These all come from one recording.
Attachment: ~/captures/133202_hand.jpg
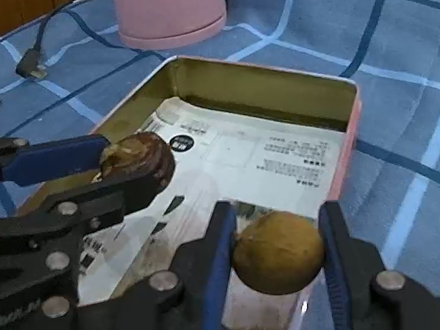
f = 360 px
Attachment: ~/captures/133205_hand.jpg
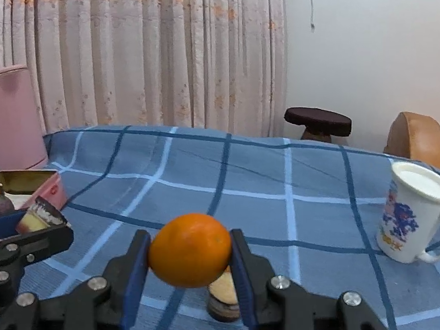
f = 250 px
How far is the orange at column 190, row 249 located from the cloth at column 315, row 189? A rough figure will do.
12 inches
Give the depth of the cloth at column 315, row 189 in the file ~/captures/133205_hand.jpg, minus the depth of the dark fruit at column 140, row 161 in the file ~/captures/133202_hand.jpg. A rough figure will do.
7 inches
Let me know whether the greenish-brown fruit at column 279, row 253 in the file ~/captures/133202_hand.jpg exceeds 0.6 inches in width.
Yes
